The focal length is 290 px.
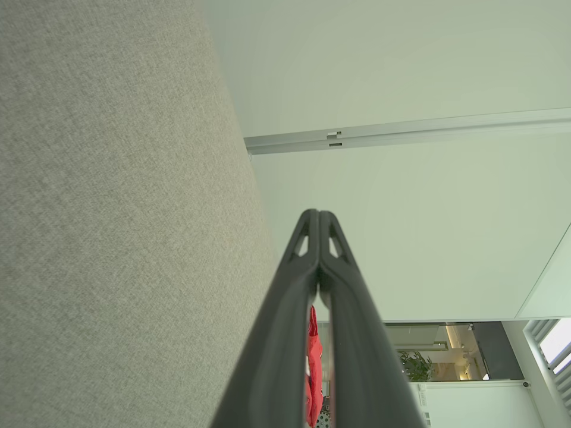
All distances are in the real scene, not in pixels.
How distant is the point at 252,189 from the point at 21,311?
297 mm

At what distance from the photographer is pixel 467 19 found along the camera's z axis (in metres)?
0.51

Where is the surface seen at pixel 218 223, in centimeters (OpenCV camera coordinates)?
(-6.8, 1.0, 30.5)

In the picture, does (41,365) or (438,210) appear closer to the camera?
(41,365)

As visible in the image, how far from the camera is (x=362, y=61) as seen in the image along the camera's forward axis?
0.59 metres

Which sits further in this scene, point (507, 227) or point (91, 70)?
point (507, 227)

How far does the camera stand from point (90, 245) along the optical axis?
166 mm

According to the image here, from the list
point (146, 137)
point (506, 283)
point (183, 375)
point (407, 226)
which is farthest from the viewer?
point (506, 283)

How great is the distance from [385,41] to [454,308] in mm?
1114

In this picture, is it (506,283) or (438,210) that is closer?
(438,210)

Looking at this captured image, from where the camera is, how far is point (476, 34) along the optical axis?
525mm

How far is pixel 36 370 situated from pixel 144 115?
15.7 centimetres

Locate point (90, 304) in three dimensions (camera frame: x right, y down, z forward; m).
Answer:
(-0.107, 0.050, 0.166)

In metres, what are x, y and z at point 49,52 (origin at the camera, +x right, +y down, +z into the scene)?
(-0.115, -0.079, 0.142)

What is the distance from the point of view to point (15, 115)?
12.9 centimetres

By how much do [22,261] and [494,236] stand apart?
1099 millimetres

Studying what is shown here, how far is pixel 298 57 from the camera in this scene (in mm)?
601

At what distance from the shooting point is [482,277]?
40.72 inches

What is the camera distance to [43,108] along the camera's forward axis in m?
0.14

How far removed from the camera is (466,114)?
24.90 inches

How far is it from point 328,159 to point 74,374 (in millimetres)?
691

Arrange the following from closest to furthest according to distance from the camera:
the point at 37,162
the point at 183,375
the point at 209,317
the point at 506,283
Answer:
the point at 37,162 < the point at 183,375 < the point at 209,317 < the point at 506,283

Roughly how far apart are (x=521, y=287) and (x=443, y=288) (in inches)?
11.63
